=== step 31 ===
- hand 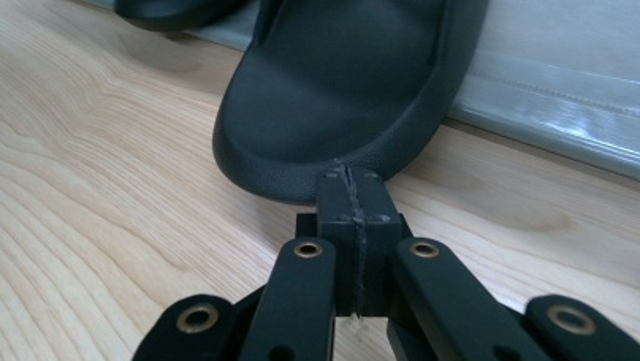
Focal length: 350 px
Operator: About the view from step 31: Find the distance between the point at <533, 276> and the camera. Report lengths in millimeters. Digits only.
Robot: 121
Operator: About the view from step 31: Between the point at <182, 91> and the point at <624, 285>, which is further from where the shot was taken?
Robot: point at <182, 91>
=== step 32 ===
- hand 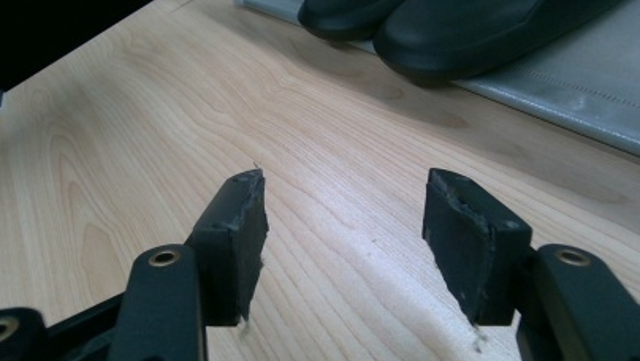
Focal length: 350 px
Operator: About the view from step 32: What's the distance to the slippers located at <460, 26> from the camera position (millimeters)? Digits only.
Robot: 207
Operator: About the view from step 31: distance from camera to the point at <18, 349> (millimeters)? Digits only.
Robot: 143
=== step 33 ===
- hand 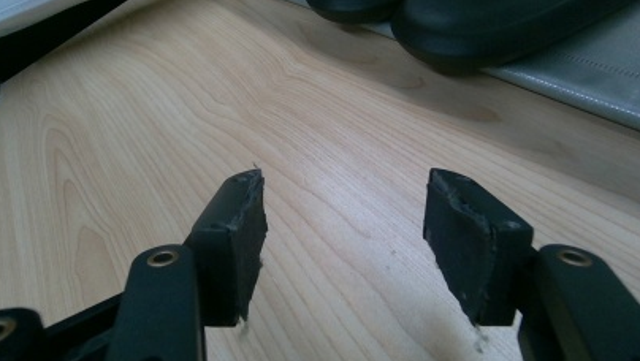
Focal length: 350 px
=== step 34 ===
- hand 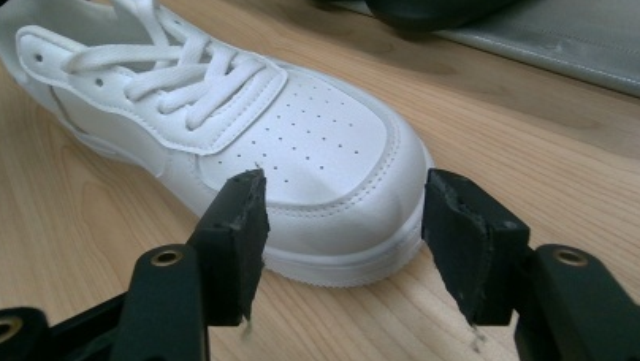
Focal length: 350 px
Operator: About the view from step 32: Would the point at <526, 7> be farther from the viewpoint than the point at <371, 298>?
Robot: Yes.
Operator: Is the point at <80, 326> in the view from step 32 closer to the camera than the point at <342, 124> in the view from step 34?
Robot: Yes.
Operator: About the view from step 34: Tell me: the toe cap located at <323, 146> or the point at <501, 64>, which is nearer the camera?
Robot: toe cap located at <323, 146>
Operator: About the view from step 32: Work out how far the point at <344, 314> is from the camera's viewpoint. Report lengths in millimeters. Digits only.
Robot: 164
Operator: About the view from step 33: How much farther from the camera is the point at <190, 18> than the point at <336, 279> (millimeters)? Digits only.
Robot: 197
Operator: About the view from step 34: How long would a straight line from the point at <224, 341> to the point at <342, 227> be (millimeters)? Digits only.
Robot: 84
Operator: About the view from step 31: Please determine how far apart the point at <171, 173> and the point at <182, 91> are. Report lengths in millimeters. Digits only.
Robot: 61
